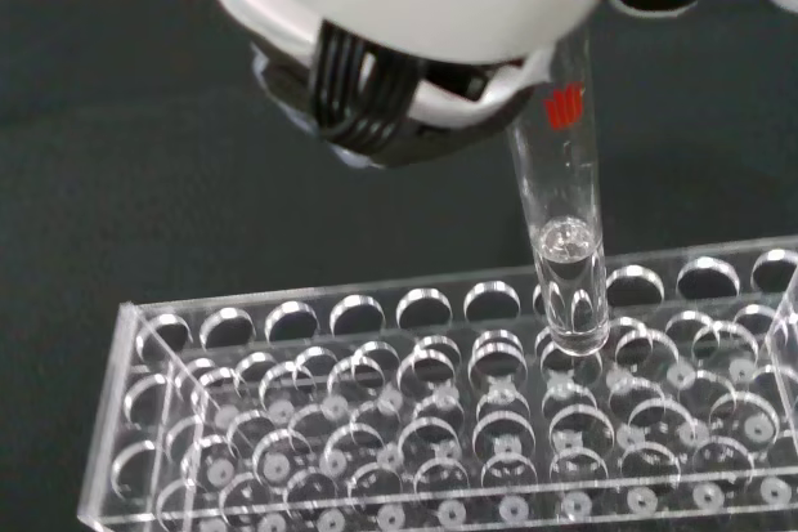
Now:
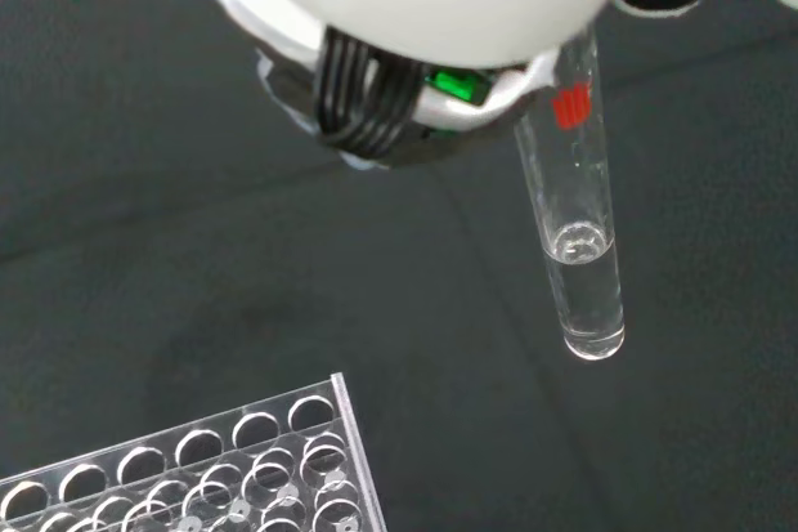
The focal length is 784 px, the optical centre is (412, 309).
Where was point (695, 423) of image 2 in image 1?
out of view
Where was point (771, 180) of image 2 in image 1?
out of view
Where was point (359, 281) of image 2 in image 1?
[773, 144]
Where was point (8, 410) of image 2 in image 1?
[357, 224]
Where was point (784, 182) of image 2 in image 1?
out of view
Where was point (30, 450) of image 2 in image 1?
[379, 270]
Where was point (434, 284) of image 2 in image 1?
out of view
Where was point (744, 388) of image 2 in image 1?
out of view
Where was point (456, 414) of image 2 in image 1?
out of view
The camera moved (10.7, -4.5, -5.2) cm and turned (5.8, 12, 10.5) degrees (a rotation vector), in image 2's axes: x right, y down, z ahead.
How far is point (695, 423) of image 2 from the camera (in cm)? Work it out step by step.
In image 1: out of view, so can't triangulate
Estimated depth ≈ 39.4 cm
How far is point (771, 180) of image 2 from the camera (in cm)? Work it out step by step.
In image 1: out of view, so can't triangulate
Estimated depth ≈ 48.4 cm
